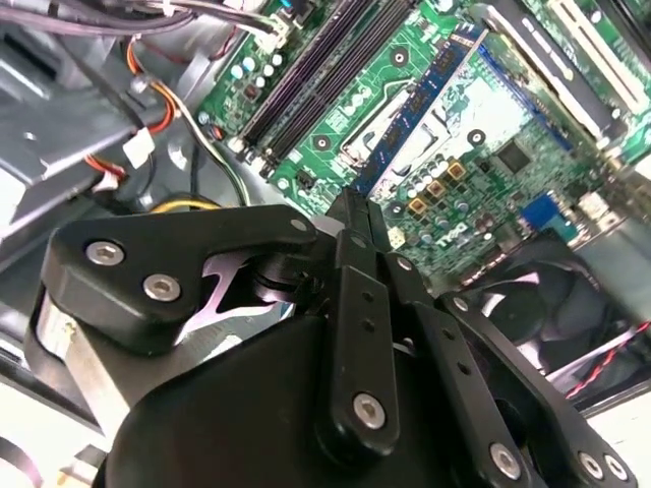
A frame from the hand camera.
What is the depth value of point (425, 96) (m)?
0.173 m
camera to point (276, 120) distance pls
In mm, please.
276 mm
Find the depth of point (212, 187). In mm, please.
322 mm
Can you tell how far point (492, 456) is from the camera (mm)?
66 mm
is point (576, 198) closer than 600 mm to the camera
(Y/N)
Y
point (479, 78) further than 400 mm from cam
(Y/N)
N
